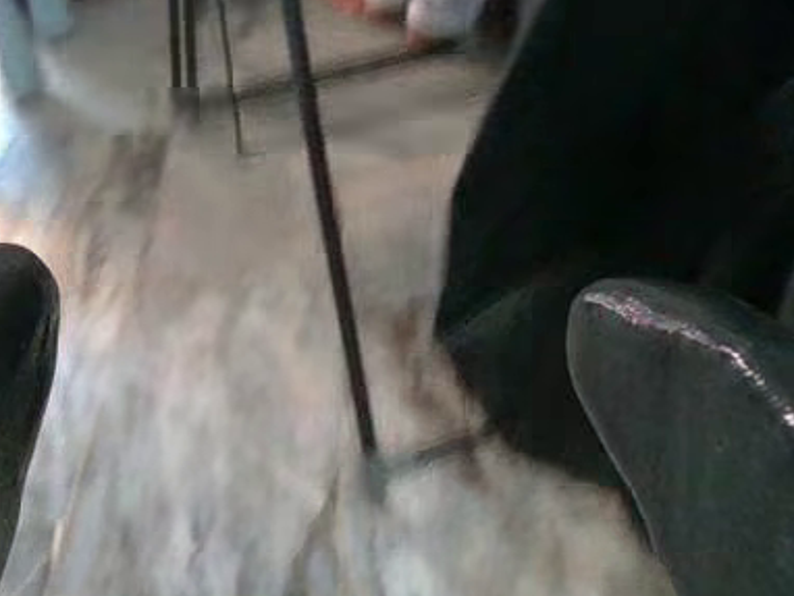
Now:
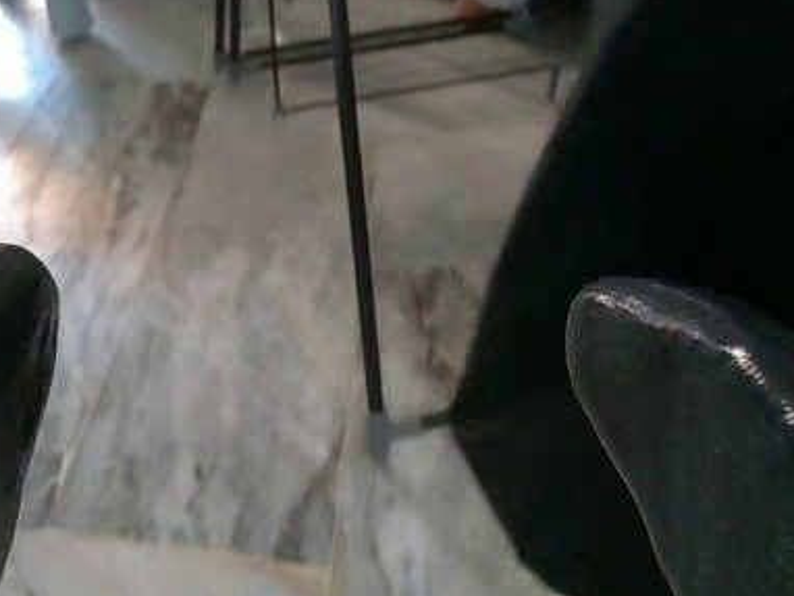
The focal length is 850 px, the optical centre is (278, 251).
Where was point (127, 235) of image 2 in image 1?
[100, 291]
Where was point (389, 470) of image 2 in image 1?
[388, 510]
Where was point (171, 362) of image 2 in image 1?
[157, 418]
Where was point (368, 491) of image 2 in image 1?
[369, 534]
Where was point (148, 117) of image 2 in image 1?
[111, 169]
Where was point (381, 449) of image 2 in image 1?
[378, 489]
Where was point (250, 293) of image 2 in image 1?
[231, 340]
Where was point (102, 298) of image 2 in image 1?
[79, 359]
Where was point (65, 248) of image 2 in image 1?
hidden
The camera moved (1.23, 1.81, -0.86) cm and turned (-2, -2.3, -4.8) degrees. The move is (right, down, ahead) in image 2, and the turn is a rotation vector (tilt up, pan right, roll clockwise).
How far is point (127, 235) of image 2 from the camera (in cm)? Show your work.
In image 1: (100, 291)
Lens distortion: small
Corrected for the turn = (100, 291) rotated by (2, 2.3, 4.8) degrees = (134, 248)
Disparity in y = 248 − 235 = 13 px
Pixels from centre = 248 − 251 = -3 px
Depth = (focal length × move down − pixels from centre × move ahead) / disparity = (850 × 1.81 − (-3) × (-0.86)) / 13 = (1538.5 − 2.58) / 13 = 1535.92 / 13 = 118.1 cm
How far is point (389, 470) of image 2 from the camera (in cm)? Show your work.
In image 1: (388, 510)
Lens distortion: small
Corrected for the turn = (388, 510) rotated by (2, 2.3, 4.8) degrees = (401, 489)
Disparity in y = 489 − 470 = 19 px
Pixels from centre = 489 − 251 = 238 px
Depth = (focal length × move down − pixels from centre × move ahead) / disparity = (850 × 1.81 − 238 × (-0.86)) / 19 = (1538.5 − (-204.68)) / 19 = 1743.18 / 19 = 91.7 cm
